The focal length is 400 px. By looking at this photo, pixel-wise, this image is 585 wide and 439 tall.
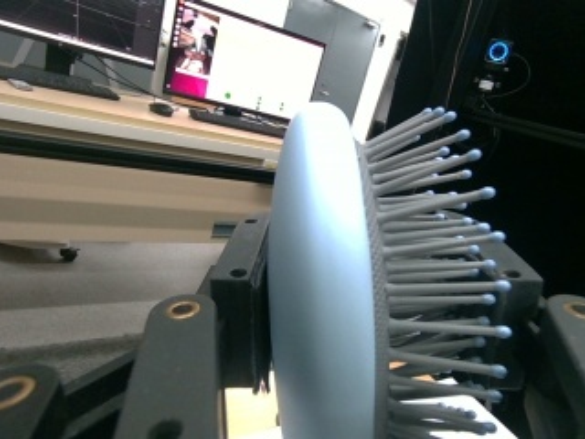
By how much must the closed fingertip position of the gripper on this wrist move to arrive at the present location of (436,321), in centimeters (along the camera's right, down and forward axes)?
(1.5, 1.6, -2.6)

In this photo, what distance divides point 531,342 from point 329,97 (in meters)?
5.113

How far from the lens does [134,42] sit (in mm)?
1427

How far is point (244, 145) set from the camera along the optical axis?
1.336 metres

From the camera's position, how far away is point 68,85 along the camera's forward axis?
128.9 cm

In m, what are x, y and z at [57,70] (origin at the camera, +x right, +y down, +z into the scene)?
(-0.845, -0.538, 1.463)

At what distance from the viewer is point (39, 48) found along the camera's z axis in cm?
158.9

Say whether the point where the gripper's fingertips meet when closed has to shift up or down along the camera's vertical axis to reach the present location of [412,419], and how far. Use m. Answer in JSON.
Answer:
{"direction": "down", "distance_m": 0.034}

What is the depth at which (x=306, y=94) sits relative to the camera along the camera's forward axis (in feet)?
5.707

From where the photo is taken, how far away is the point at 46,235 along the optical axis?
122.3 cm

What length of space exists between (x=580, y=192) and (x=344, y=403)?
1.289 m

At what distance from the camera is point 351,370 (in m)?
0.068

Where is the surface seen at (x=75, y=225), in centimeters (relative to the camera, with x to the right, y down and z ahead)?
(-66.5, 2.0, 124.9)

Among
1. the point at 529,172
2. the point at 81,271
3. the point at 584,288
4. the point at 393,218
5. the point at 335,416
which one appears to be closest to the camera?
the point at 335,416

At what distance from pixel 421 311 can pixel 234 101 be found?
1.645 metres

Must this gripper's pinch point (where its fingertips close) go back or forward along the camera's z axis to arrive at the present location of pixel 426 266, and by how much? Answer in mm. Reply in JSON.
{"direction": "back", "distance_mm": 26}

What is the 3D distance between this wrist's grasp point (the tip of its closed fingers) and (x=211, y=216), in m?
1.365

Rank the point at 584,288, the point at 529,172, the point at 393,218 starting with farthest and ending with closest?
the point at 529,172 → the point at 584,288 → the point at 393,218

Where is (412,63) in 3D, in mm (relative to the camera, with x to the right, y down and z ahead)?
(389, -508, 1261)

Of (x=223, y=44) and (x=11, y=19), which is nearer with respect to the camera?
(x=11, y=19)

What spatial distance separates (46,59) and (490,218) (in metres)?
1.663

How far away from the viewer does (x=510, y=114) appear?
1263 millimetres

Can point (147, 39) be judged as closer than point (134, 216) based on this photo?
No

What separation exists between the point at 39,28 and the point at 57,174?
0.523m

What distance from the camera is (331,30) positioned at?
180.70 inches

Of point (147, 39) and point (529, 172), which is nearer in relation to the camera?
point (529, 172)

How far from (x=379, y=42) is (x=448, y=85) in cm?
415.1
